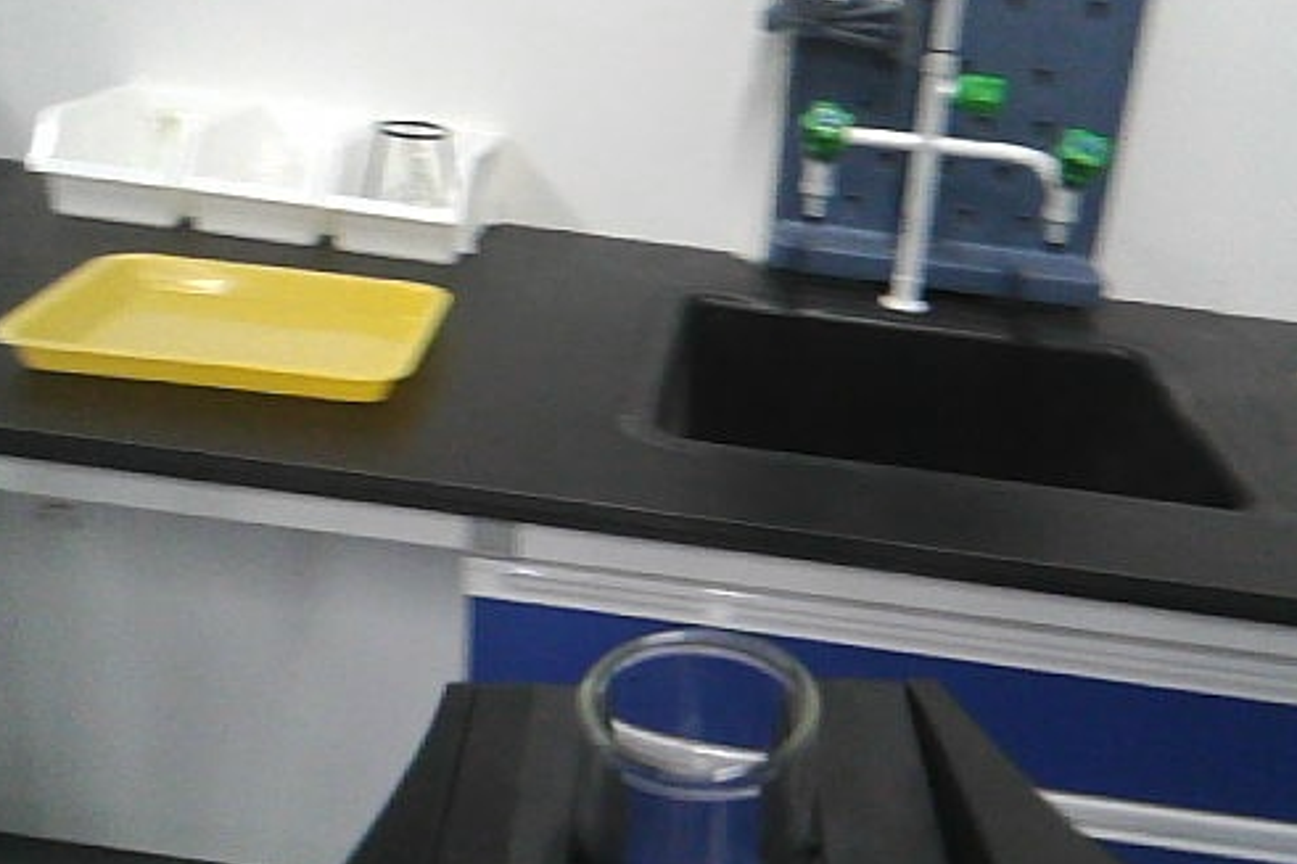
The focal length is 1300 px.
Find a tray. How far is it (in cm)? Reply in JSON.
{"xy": [212, 323], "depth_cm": 120.2}
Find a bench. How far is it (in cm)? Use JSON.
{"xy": [497, 405], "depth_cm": 110.2}
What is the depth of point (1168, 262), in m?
1.604
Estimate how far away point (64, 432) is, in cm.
96.7
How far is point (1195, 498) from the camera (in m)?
1.188
